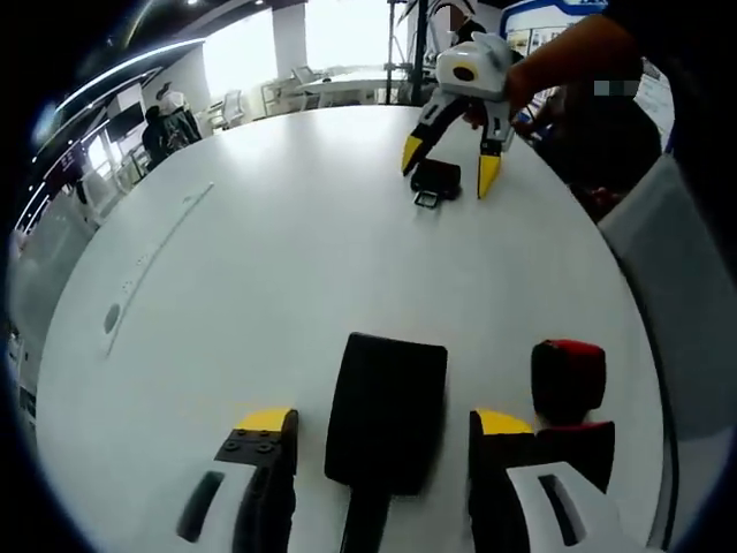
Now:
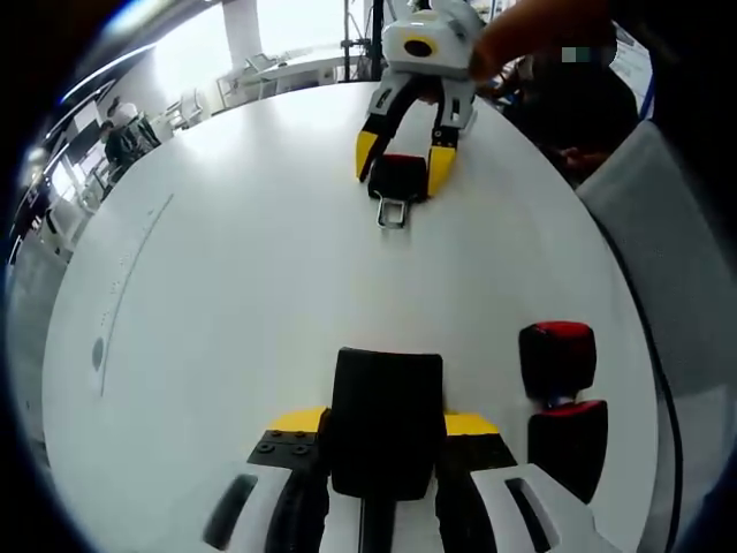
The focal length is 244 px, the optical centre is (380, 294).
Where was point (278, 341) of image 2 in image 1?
[295, 327]
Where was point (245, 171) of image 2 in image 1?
[285, 172]
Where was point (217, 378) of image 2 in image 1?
[228, 354]
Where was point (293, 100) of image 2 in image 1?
[335, 115]
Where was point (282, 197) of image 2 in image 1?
[318, 200]
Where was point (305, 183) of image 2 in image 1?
[341, 190]
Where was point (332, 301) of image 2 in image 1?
[354, 297]
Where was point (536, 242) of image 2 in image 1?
[555, 266]
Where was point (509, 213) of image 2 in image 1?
[531, 238]
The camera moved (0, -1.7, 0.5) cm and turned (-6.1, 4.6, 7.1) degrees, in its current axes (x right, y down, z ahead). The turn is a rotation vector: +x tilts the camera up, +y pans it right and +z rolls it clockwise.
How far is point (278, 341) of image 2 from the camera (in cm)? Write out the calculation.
Match in image 1: (295, 327)
Lens distortion: too large to triangulate
Estimated depth ≈ 14.5 cm
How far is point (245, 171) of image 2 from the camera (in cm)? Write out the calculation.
Match in image 1: (285, 172)
Lens distortion: too large to triangulate
Estimated depth ≈ 24.4 cm
